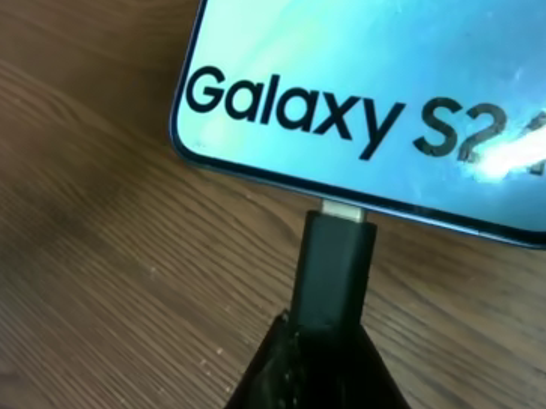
What distance is the charger connector at 337,260 from the robot's fingertips? Answer in inches.
0.9
